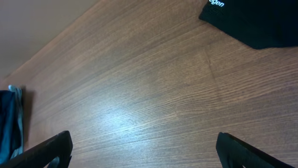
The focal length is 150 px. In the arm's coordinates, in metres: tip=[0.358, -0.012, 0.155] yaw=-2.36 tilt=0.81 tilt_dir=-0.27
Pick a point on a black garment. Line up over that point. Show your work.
Black garment: pixel (256, 21)
Where the gripper would land: (197, 129)
Offset right in the image: about 0.098 m
Offset up in the image: about 0.154 m
Image right, in the arm's axes = (cos(yaw), sin(yaw)) = (cos(-2.36), sin(-2.36)) = (-0.710, -0.704)
Image up, in the arm's axes = (-sin(yaw), cos(yaw)) = (0.704, -0.710)
Move = offset right * image right + offset up * image up = 0.098 * (-0.710, -0.704) + 0.154 * (0.704, -0.710) = (0.039, -0.178) m
New position = tip + move = (0.358, -0.012) + (0.039, -0.178) = (0.397, -0.190) m
Distance to move = sqrt(0.039^2 + (-0.178)^2) = 0.182 m
Already lined up (within 0.02 m)? 0.182 >= 0.02, so no
